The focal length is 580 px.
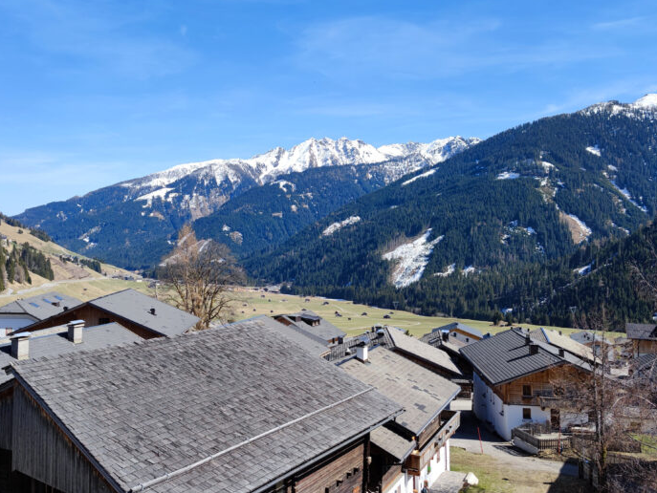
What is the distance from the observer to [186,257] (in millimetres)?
71535

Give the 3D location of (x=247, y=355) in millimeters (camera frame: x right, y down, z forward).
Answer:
(-4043, 5364, 28654)

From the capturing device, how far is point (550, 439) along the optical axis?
54.1m

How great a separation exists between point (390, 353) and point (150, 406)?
3219 centimetres

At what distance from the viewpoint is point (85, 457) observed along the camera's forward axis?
17947 millimetres

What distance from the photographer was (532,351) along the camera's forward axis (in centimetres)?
6546

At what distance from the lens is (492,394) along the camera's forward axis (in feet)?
213

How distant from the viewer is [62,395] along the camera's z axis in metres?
19.3

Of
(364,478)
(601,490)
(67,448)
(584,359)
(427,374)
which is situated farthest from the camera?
(584,359)

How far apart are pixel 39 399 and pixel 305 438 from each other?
10350mm

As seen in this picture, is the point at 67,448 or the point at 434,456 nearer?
the point at 67,448

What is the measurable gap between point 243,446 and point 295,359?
32.1 ft

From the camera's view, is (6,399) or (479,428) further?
(479,428)

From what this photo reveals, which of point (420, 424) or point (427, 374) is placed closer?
point (420, 424)

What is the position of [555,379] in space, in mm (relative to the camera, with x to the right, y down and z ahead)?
(22010, 13004, 60071)

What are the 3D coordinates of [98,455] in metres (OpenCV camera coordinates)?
(-6.98, 6.31, 17.43)

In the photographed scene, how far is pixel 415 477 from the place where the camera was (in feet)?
123

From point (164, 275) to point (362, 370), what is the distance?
41.9 metres

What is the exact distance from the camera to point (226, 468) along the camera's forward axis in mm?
19748

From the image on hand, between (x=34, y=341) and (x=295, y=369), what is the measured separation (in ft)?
76.3

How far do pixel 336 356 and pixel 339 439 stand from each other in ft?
120

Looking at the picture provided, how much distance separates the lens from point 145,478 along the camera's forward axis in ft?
57.2

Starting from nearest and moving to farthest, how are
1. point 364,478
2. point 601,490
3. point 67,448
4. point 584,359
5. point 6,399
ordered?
point 67,448 < point 6,399 < point 364,478 < point 601,490 < point 584,359
